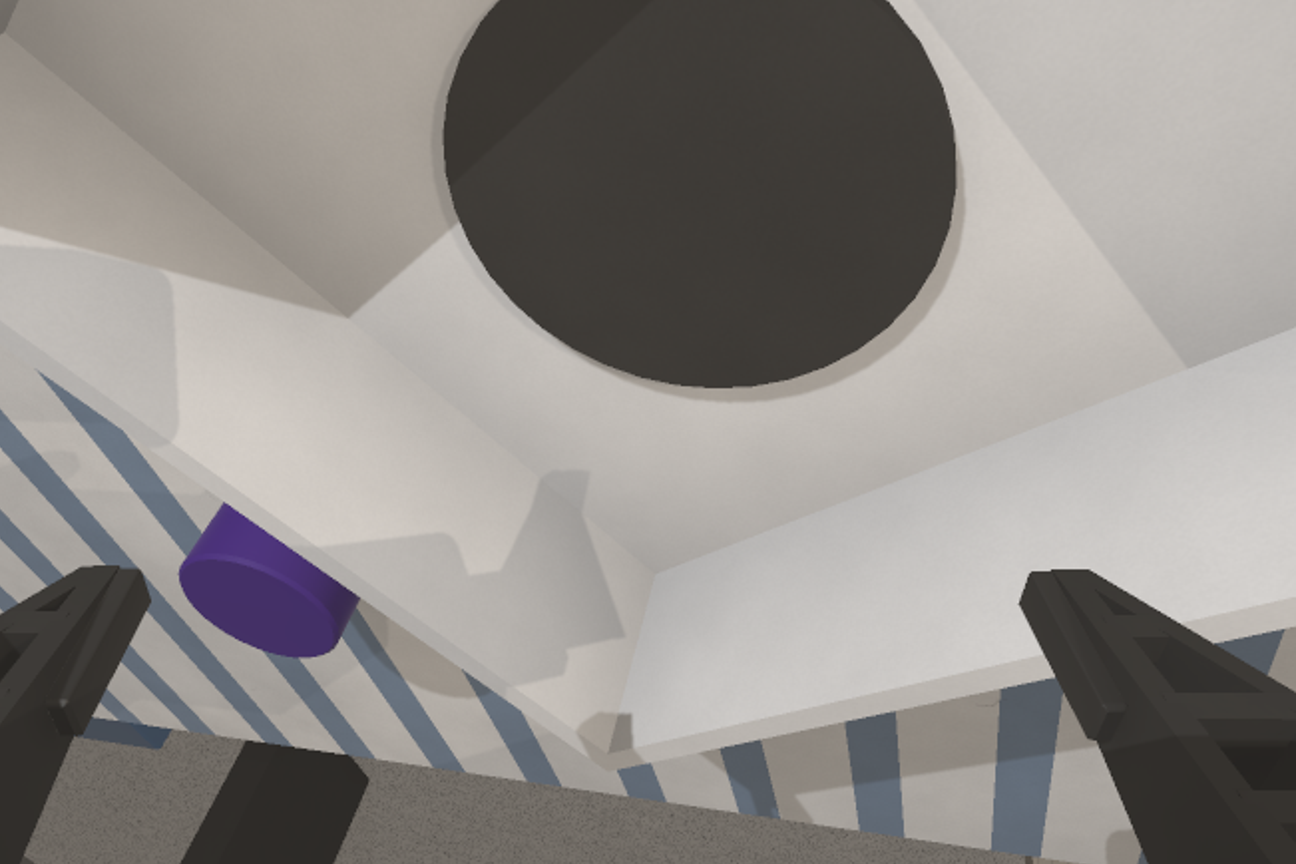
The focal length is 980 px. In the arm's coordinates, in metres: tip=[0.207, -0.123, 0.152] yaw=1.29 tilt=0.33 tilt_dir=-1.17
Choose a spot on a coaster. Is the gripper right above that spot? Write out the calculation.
Coaster: pixel (701, 154)
Where the gripper would land: (714, 183)
Offset right in the picture ≈ -0.003 m
Offset up in the picture ≈ 0.004 m
Picture right, in the arm's axes = (cos(yaw), sin(yaw)) = (cos(1.29), sin(1.29)) = (0.277, 0.961)
Picture up, in the arm's axes = (-sin(yaw), cos(yaw)) = (-0.961, 0.277)
Move = offset right * picture right + offset up * picture up = -0.003 * (0.277, 0.961) + 0.004 * (-0.961, 0.277) = (-0.005, -0.002) m
Goal = tip + move = (0.207, -0.123) + (-0.005, -0.002) = (0.202, -0.125) m
Distance to move = sqrt((-0.005)^2 + (-0.002)^2) = 0.005 m
Lined up (within 0.02 m)? 0.005 < 0.02, so yes
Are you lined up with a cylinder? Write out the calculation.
Cylinder: pixel (263, 590)
Where the gripper would land: (714, 183)
Offset right in the picture ≈ -0.095 m
Offset up in the picture ≈ -0.111 m
Picture right, in the arm's axes = (cos(yaw), sin(yaw)) = (cos(1.29), sin(1.29)) = (0.277, 0.961)
Picture up, in the arm's axes = (-sin(yaw), cos(yaw)) = (-0.961, 0.277)
Move = offset right * picture right + offset up * picture up = -0.095 * (0.277, 0.961) + (-0.111) * (-0.961, 0.277) = (0.080, -0.122) m
Goal = tip + move = (0.207, -0.123) + (0.080, -0.122) = (0.287, -0.245) m
Distance to move = sqrt(0.080^2 + (-0.122)^2) = 0.146 m
Lined up (within 0.02 m)? 0.146 >= 0.02, so no
